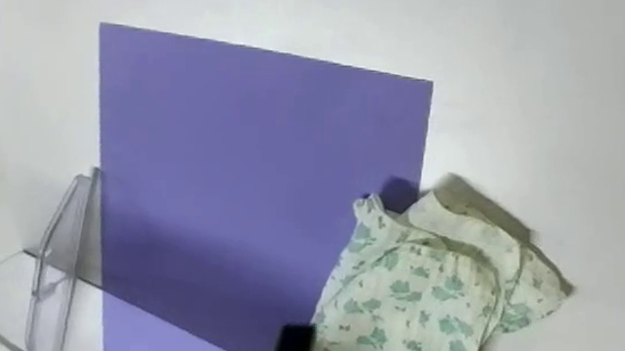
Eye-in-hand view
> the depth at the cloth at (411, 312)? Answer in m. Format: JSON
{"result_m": 0.598}
